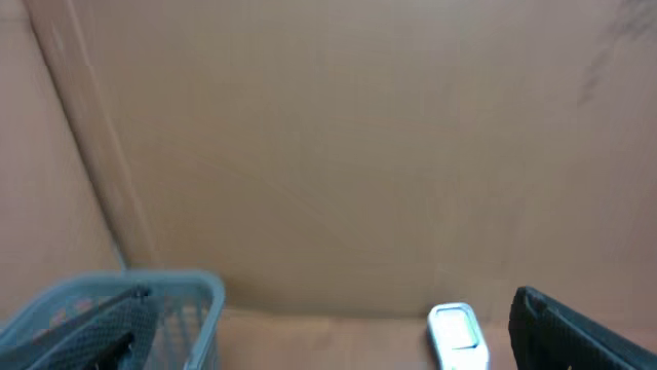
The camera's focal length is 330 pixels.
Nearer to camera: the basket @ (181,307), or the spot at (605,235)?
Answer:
basket @ (181,307)
